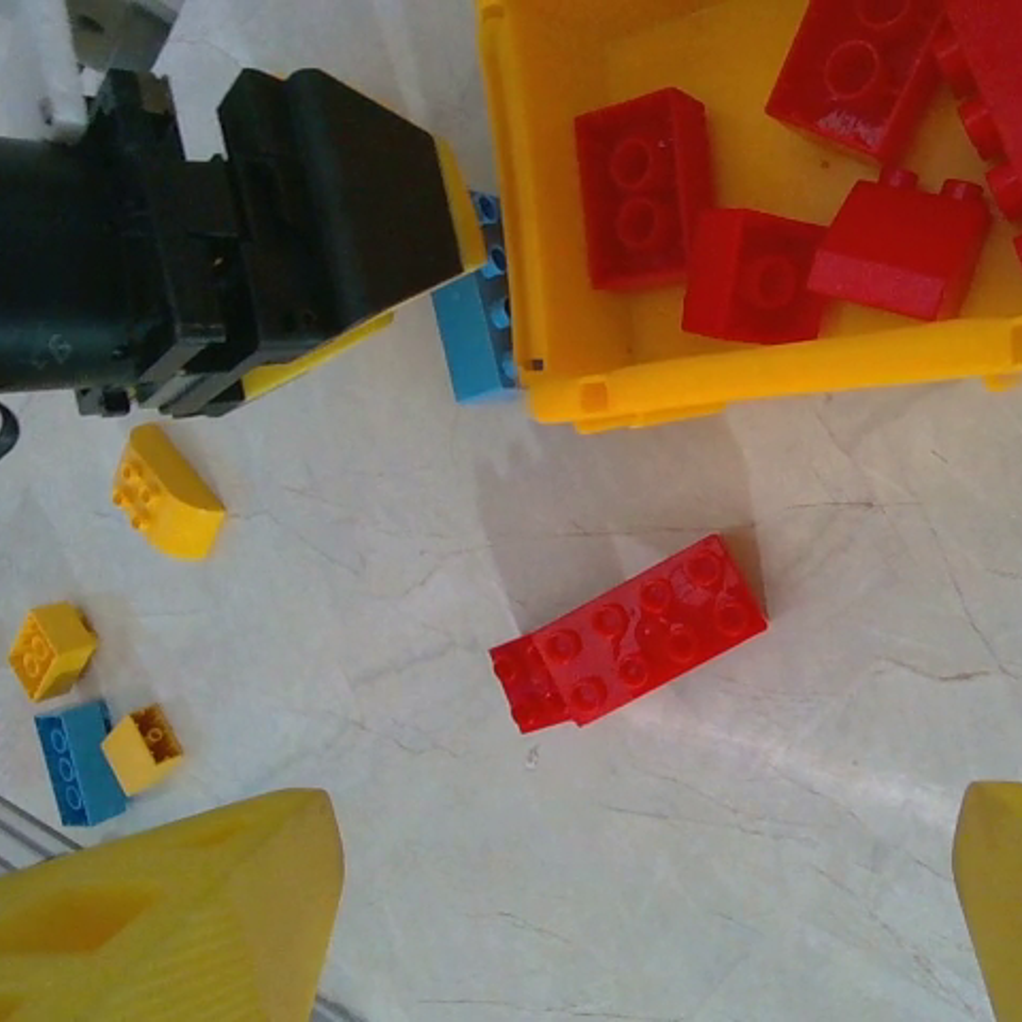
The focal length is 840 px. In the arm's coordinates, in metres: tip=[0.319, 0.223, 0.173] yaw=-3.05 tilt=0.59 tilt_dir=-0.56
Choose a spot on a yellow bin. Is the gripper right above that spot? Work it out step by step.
Yellow bin: pixel (812, 373)
Where the gripper would land: (913, 577)
Gap right in the picture ≈ -0.006 m
Gap up in the picture ≈ 0.053 m
Picture right, in the arm's axes = (cos(yaw), sin(yaw)) = (cos(-3.05), sin(-3.05)) = (-0.996, -0.091)
Picture up, in the arm's axes = (-sin(yaw), cos(yaw)) = (0.091, -0.996)
Move = gap right · picture right + gap up · picture up = -0.006 · (-0.996, -0.091) + 0.053 · (0.091, -0.996) = (0.011, -0.052) m
New position = tip + move = (0.319, 0.223) + (0.011, -0.052) = (0.330, 0.171) m
Length of the move = √(0.011² + (-0.052)²) = 0.053 m
Lined up (within 0.02 m)? 0.053 ≥ 0.02, so no
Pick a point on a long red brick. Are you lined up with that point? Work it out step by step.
Long red brick: pixel (631, 631)
Where the gripper would land: (913, 577)
Gap right in the picture ≈ -0.074 m
Gap up in the picture ≈ -0.016 m
Picture right, in the arm's axes = (cos(yaw), sin(yaw)) = (cos(-3.05), sin(-3.05)) = (-0.996, -0.091)
Picture up, in the arm's axes = (-sin(yaw), cos(yaw)) = (0.091, -0.996)
Move = gap right · picture right + gap up · picture up = -0.074 · (-0.996, -0.091) + (-0.016) · (0.091, -0.996) = (0.072, 0.023) m
New position = tip + move = (0.319, 0.223) + (0.072, 0.023) = (0.391, 0.246) m
Length of the move = √(0.072² + 0.023²) = 0.076 m
Lined up (within 0.02 m)? 0.076 ≥ 0.02, so no
